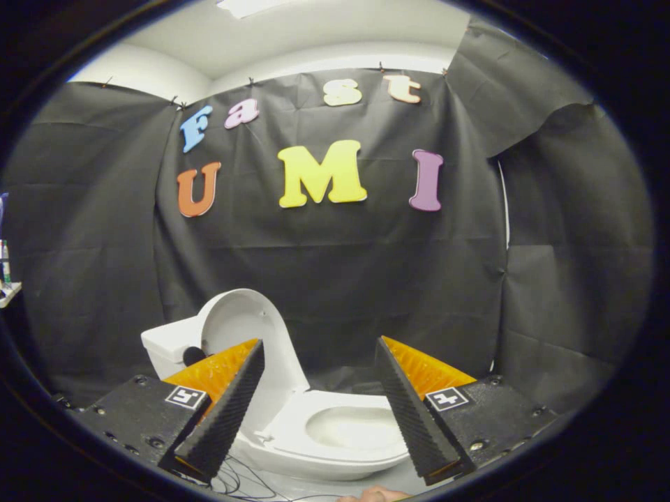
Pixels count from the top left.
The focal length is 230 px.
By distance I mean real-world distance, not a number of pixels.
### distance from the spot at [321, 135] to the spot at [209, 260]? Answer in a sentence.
The spot at [321, 135] and the spot at [209, 260] sit about 926 mm from each other.

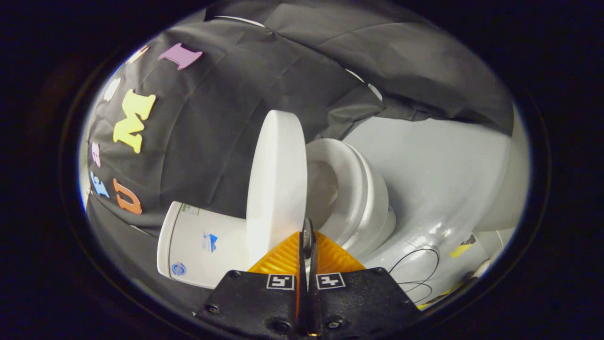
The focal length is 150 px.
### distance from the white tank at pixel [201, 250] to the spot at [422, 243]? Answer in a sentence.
The white tank at pixel [201, 250] and the spot at [422, 243] sit about 743 mm from each other.

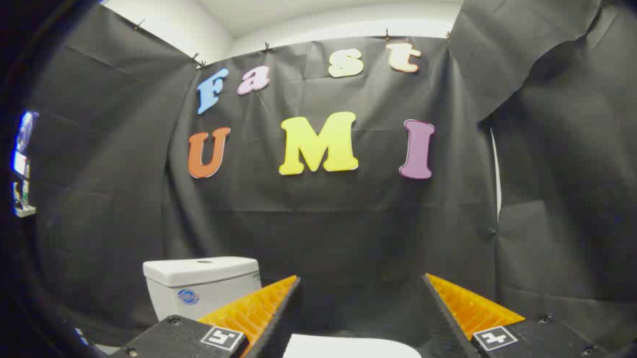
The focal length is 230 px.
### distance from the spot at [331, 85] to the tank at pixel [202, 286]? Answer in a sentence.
The spot at [331, 85] and the tank at pixel [202, 286] sit about 1196 mm from each other.

